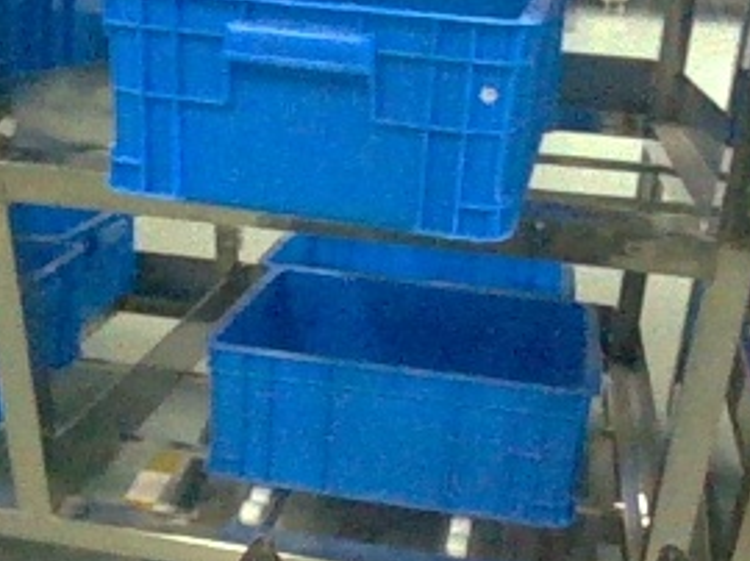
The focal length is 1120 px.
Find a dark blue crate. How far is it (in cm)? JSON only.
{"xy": [418, 395], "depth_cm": 118.8}
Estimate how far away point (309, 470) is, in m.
1.256
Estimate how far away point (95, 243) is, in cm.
164.3
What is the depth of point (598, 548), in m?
1.250
